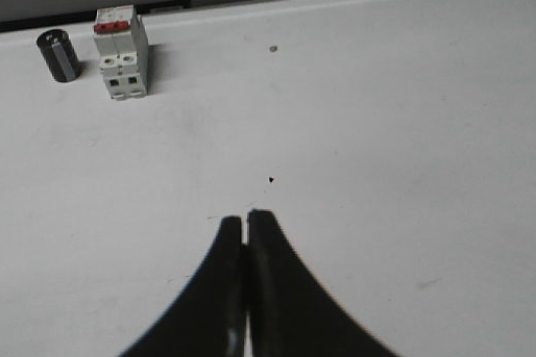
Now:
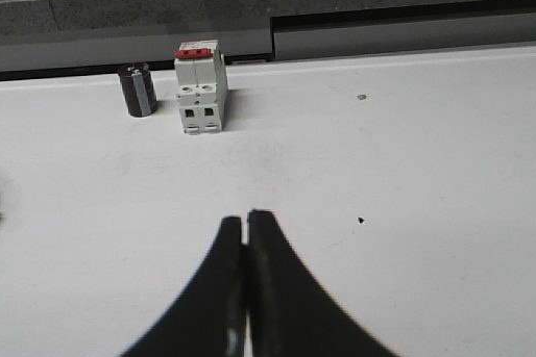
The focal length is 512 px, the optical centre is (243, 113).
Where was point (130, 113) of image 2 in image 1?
[55, 79]
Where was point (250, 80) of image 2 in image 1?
[169, 33]
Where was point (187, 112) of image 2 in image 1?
[111, 82]
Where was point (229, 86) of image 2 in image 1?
[150, 42]
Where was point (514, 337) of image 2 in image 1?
[384, 274]
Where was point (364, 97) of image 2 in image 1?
[275, 49]
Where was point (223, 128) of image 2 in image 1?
[148, 92]
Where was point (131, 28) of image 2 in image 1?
out of view
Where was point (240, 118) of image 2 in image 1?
[163, 78]
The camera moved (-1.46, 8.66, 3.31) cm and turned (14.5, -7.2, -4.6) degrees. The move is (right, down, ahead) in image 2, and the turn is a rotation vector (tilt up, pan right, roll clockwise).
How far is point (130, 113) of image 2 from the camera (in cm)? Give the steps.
Match in image 1: (55, 79)
Lens distortion: small
With the camera's turn undone = (55, 79) rotated by (-14.5, 7.2, 4.6) degrees = (122, 196)
Parallax in y = 196 - 113 = 83 px
Pixels from centre = 196 - 113 = 83 px
Depth = (focal length × move down - pixels from centre × move ahead) / parallax = (512 × 8.66 - 83 × 3.31) / 83 = (4433.92 - 274.73) / 83 = 4159.19 / 83 = 50.1 cm
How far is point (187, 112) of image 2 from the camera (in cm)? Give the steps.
Match in image 1: (111, 82)
Lens distortion: small
With the camera's turn undone = (111, 82) rotated by (-14.5, 7.2, 4.6) degrees = (174, 204)
Parallax in y = 204 - 112 = 92 px
Pixels from centre = 204 - 113 = 91 px
Depth = (focal length × move down - pixels from centre × move ahead) / parallax = (512 × 8.66 - 91 × 3.31) / 92 = (4433.92 - 301.21) / 92 = 4132.71 / 92 = 44.9 cm
